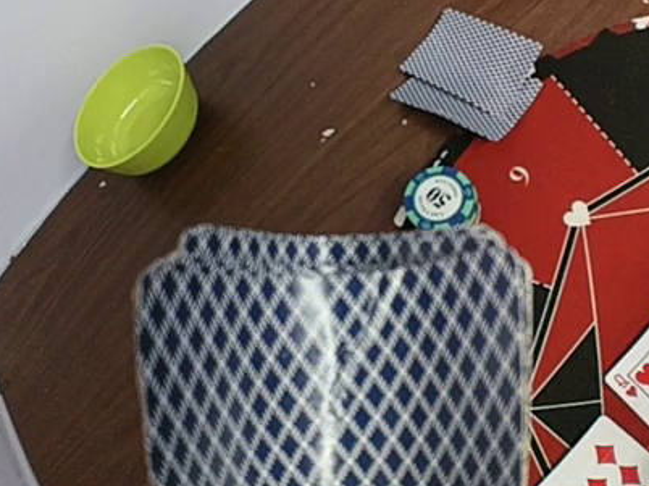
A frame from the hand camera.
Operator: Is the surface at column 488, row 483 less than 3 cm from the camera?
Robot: No.
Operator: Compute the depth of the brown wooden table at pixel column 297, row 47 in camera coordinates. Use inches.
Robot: Approx. 16.3 in.
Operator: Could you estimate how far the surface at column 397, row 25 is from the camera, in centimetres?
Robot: Approx. 38.5 cm.
